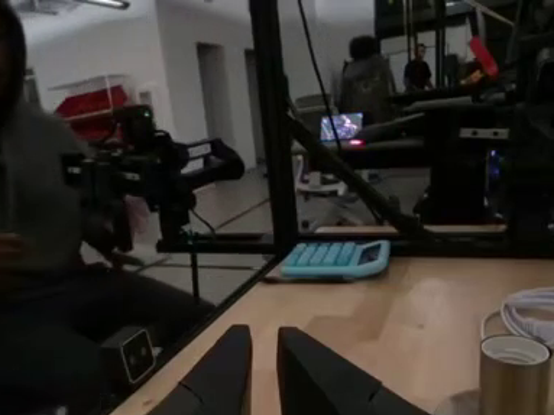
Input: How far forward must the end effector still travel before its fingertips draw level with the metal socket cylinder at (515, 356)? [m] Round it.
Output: 0.15 m.
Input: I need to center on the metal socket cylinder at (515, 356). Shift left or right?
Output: Right.
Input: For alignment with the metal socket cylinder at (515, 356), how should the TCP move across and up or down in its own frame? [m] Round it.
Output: Right by 0.17 m, then down by 0.10 m.
